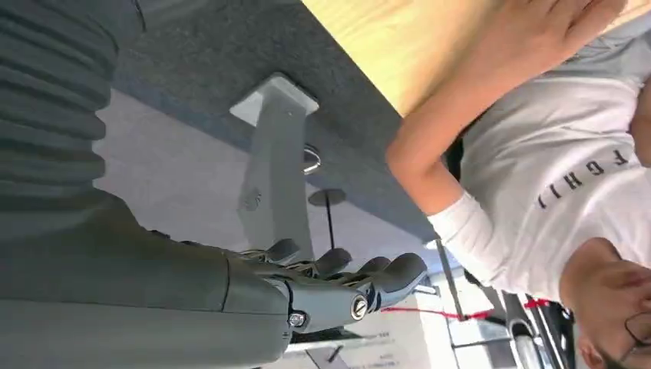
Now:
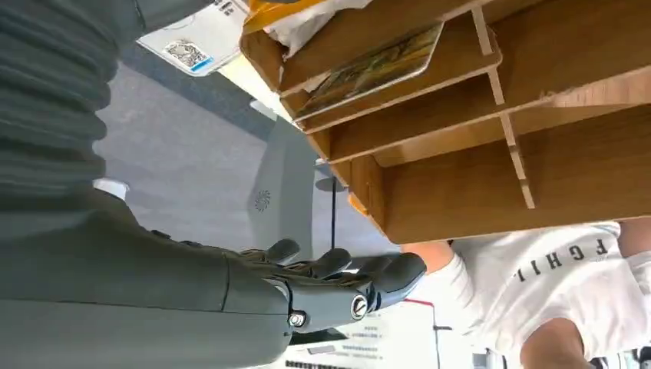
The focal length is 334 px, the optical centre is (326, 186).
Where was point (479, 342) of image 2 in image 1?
[510, 283]
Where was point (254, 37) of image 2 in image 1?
out of view
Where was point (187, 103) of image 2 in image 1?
[166, 118]
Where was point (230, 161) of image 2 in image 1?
[217, 182]
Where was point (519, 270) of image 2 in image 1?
[538, 196]
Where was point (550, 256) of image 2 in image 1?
[567, 177]
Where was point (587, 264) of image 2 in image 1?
[610, 177]
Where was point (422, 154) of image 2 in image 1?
out of view
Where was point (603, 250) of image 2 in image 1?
[623, 161]
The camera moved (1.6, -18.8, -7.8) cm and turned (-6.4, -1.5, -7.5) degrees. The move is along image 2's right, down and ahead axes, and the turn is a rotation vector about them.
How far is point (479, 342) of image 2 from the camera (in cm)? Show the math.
Same point in image 1: (510, 283)
Lens distortion: small
With the camera's turn undone = (510, 283) rotated by (6.4, 1.5, 7.5) degrees = (504, 268)
Parallax in y = 268 - 342 = -74 px
Pixels from centre = 268 - 186 = 82 px
Depth = (focal length · move down - pixels from centre · move ahead) / parallax = (334 · (-18.8) - 82 · (-7.8)) / (-74) = (-6279.2 - (-639.6)) / (-74) = -5639.6 / (-74) = 76.2 cm
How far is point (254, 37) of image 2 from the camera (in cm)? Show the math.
Same point in image 1: out of view, so can't triangulate
Depth ≈ 16.7 cm
